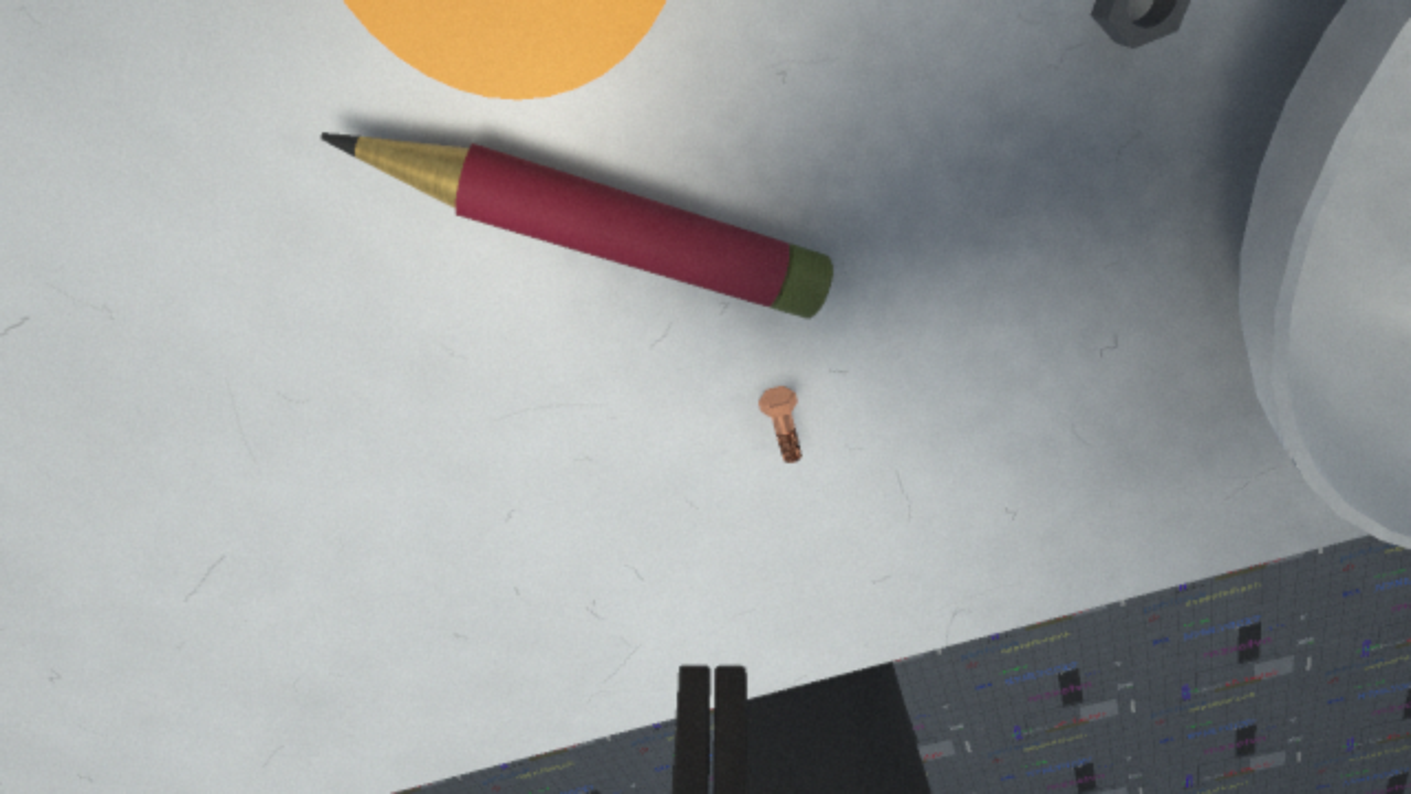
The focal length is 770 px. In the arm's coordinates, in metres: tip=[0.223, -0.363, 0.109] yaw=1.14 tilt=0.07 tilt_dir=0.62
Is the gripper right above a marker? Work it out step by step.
Marker: pixel (602, 221)
Going straight down, the gripper lands at: (694, 371)
Offset right in the image ≈ -0.022 m
Offset up in the image ≈ 0.049 m
Image right, in the arm's axes = (cos(yaw), sin(yaw)) = (cos(1.14), sin(1.14)) = (0.418, 0.909)
Image up, in the arm's axes = (-sin(yaw), cos(yaw)) = (-0.909, 0.418)
Move = offset right × image right + offset up × image up = -0.022 × (0.418, 0.909) + 0.049 × (-0.909, 0.418) = (-0.054, 0.000) m
Target = tip + move = (0.223, -0.363) + (-0.054, 0.000) = (0.169, -0.363) m
Length of the move = √((-0.054)² + 0.000²) = 0.054 m
Lined up (within 0.02 m)? 0.054 ≥ 0.02, so no
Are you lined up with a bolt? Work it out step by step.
Bolt: pixel (783, 422)
Going straight down, the gripper lands at: (694, 371)
Offset right in the image ≈ 0.024 m
Offset up in the image ≈ -0.012 m
Image right, in the arm's axes = (cos(yaw), sin(yaw)) = (cos(1.14), sin(1.14)) = (0.418, 0.909)
Image up, in the arm's axes = (-sin(yaw), cos(yaw)) = (-0.909, 0.418)
Move = offset right × image right + offset up × image up = 0.024 × (0.418, 0.909) + (-0.012) × (-0.909, 0.418) = (0.021, 0.017) m
Target = tip + move = (0.223, -0.363) + (0.021, 0.017) = (0.244, -0.346) m
Length of the move = √(0.021² + 0.017²) = 0.027 m
Lined up (within 0.02 m)? 0.027 ≥ 0.02, so no
